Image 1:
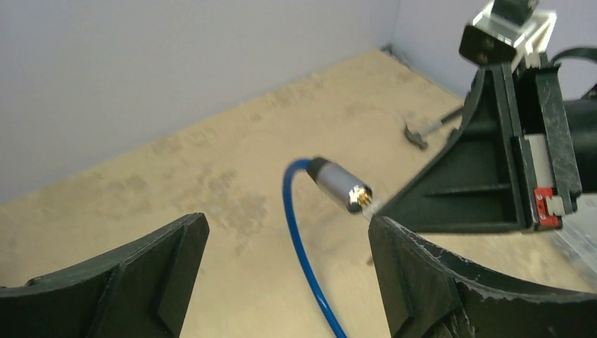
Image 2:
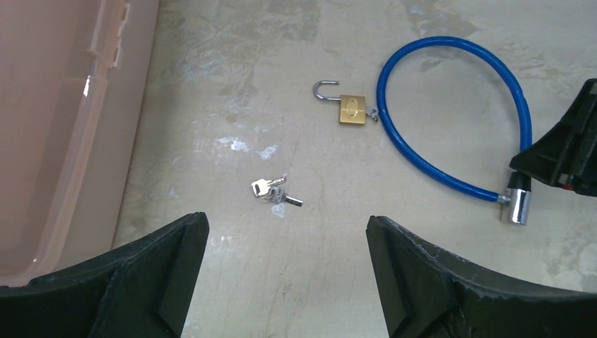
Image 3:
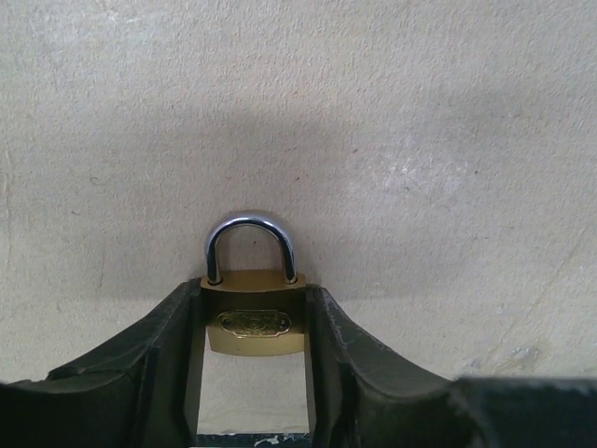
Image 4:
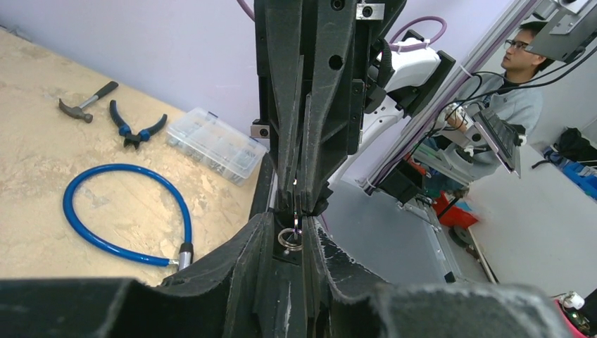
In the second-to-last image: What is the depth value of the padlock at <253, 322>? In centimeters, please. ~14.0 cm.
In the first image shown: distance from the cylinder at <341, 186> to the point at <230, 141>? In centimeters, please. ~44.8 cm.
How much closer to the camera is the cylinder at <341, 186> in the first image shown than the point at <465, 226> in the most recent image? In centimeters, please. 251.1 cm.
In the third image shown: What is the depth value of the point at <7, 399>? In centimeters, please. ~3.6 cm.
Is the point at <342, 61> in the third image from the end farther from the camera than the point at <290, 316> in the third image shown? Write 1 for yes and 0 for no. 1
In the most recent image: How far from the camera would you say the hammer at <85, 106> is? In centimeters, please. ~60.8 cm.
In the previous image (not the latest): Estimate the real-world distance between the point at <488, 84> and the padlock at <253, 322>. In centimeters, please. ~10.5 cm.
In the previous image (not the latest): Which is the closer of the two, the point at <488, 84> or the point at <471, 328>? The point at <488, 84>.
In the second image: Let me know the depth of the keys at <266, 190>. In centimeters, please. ~34.8 cm.
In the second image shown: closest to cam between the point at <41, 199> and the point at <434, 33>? The point at <41, 199>.
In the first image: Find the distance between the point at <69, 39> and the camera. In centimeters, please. ~46.3 cm.
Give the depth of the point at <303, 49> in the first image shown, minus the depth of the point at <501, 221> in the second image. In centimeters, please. 35.0 cm.
